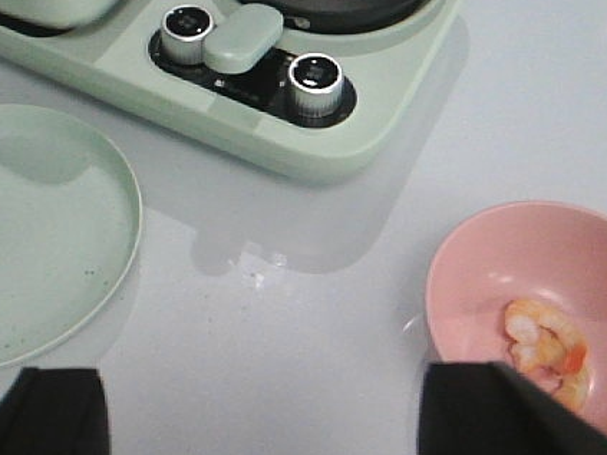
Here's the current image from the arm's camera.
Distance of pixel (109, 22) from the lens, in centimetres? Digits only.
44.2

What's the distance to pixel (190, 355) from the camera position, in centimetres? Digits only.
39.1

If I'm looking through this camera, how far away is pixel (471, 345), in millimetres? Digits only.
393

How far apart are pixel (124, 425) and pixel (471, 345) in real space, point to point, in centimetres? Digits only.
19.1

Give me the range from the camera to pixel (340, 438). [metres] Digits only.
0.374

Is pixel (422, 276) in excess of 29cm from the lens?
Yes.

